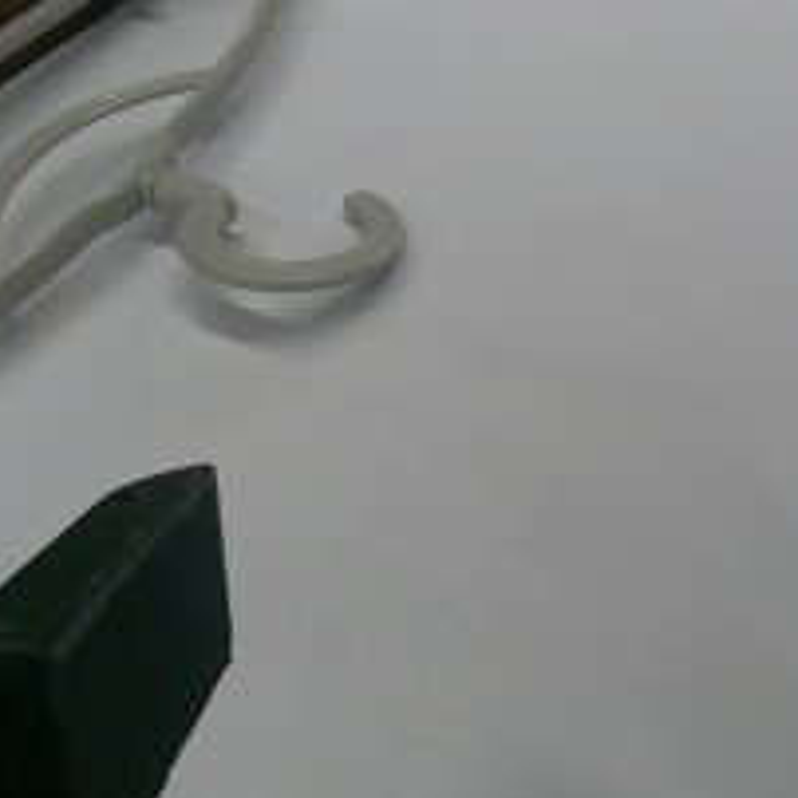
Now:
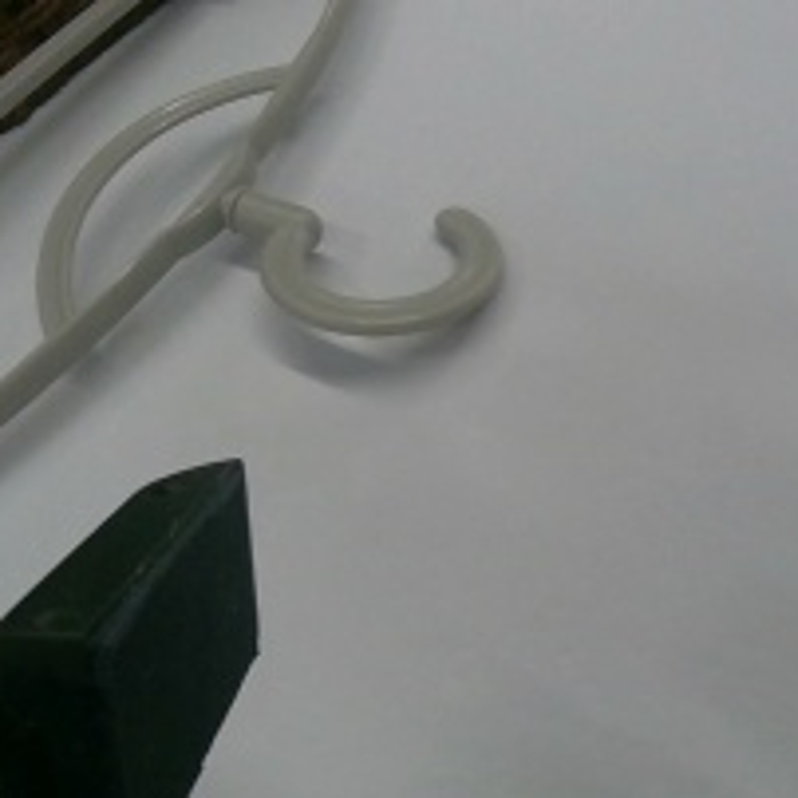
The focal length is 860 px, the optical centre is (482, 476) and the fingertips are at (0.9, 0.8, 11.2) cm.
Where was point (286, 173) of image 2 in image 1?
[205, 164]
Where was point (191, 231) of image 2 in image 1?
[112, 208]
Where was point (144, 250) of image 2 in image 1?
[63, 224]
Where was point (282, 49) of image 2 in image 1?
[206, 56]
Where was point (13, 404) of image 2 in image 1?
out of view
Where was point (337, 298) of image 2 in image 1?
[249, 259]
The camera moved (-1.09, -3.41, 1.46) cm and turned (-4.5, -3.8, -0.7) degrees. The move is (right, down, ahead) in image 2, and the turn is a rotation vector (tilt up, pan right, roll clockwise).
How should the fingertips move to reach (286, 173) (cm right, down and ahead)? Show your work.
Same point in image 1: (205, 164)
Lens distortion: small
With the camera's turn undone = (205, 164) rotated by (4.5, 3.8, 0.7) degrees = (263, 89)
Parallax in y = 89 - 173 = -84 px
Pixels from centre = 89 - 476 = -387 px
Depth = (focal length * move down - pixels from centre * move ahead) / parallax = (860 * (-3.41) - (-387) * 1.46) / (-84) = (-2932.6 - (-565.02)) / (-84) = -2367.58 / (-84) = 28.2 cm
Right of the camera = (x - centre x) * depth / focal length = (286 - 482) * 28.2 / 860 = -6.4 cm
Down from the camera = (y - centre y) * depth / focal length = (173 - 476) * 28.2 / 860 = -9.9 cm
From the fingertips = (right, down, depth) - fingertips = (-6.4, -9.9, 28.2) - (0.9, 0.8, 11.2) = (-7.3, -10.7, 17.0) cm
Between the fingers? no
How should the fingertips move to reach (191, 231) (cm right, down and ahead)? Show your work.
Same point in image 1: (112, 208)
Lens distortion: small
With the camera's turn undone = (112, 208) rotated by (4.5, 3.8, 0.7) degrees = (172, 136)
Parallax in y = 136 - 231 = -95 px
Pixels from centre = 136 - 476 = -340 px
Depth = (focal length * move down - pixels from centre * move ahead) / parallax = (860 * (-3.41) - (-340) * 1.46) / (-95) = (-2932.6 - (-496.4)) / (-95) = -2436.2 / (-95) = 25.6 cm
Right of the camera = (x - centre x) * depth / focal length = (191 - 482) * 25.6 / 860 = -8.7 cm
Down from the camera = (y - centre y) * depth / focal length = (231 - 476) * 25.6 / 860 = -7.3 cm
From the fingertips = (right, down, depth) - fingertips = (-8.7, -7.3, 25.6) - (0.9, 0.8, 11.2) = (-9.6, -8.1, 14.4) cm
Between the fingers? no
